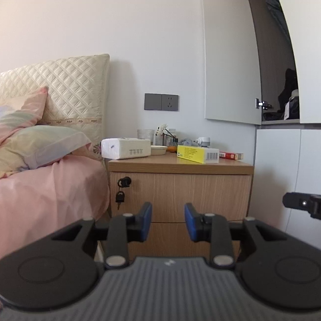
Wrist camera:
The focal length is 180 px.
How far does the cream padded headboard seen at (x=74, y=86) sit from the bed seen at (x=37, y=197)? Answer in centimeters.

My estimate is 62.9 centimeters.

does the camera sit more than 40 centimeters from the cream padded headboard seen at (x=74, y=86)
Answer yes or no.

yes

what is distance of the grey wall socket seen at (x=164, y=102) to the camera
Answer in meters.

That's 0.905 meters.

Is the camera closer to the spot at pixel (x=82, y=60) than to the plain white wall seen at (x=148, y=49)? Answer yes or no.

yes

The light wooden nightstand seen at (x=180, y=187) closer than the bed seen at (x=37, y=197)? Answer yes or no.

no

